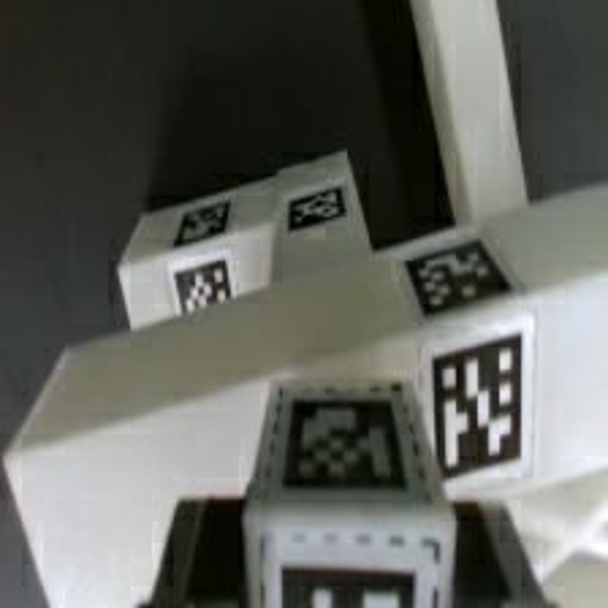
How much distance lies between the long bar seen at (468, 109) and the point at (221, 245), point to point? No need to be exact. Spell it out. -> Nine centimetres.
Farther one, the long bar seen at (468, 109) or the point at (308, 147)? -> The point at (308, 147).
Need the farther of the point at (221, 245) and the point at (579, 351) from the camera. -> The point at (221, 245).
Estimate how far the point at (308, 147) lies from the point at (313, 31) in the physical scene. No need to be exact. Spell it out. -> Three centimetres.
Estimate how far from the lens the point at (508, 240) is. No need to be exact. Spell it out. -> Eleven centimetres.
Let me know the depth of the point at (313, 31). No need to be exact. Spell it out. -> Eighteen centimetres.
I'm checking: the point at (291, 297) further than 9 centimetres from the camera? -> Yes.
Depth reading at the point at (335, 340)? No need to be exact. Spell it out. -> Ten centimetres.
